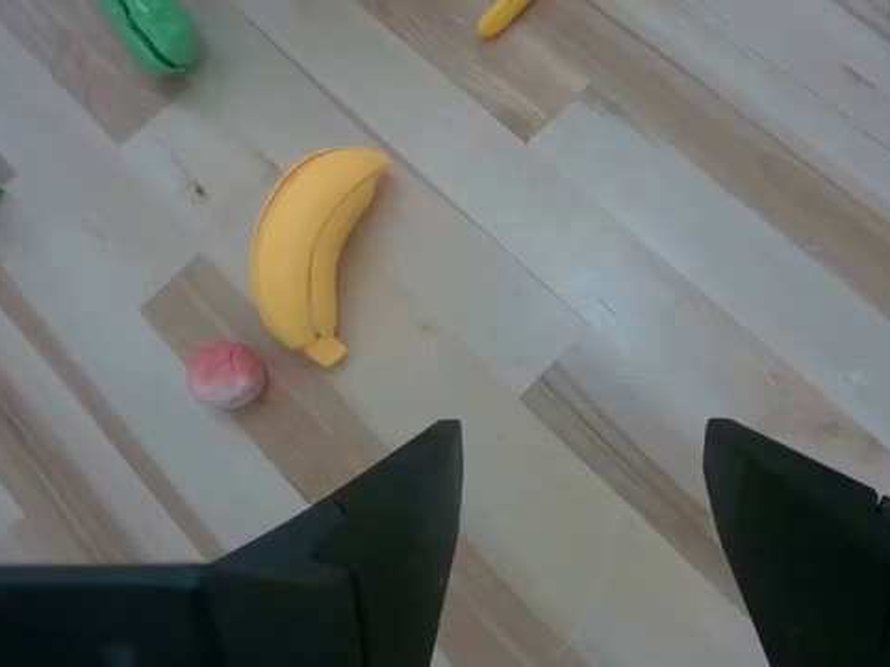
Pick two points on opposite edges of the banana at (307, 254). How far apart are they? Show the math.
True size ≈ 8.5 cm
Endpoints: (286, 345), (332, 150)
Size in pixels = √((332 − 286)² + (345 − 150)²) = 200 px
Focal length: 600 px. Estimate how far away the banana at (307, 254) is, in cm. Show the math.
Depth = focal length × true size ÷ size in pixels = 600 × 8.5 ÷ 200 = 25.5 cm
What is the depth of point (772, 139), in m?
0.274
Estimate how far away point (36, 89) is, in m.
0.300
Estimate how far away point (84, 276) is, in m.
0.274
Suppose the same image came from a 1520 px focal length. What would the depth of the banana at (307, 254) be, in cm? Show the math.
Depth = focal length × true size ÷ size in pixels = 1520 × 8.5 ÷ 200 = 64.6 cm
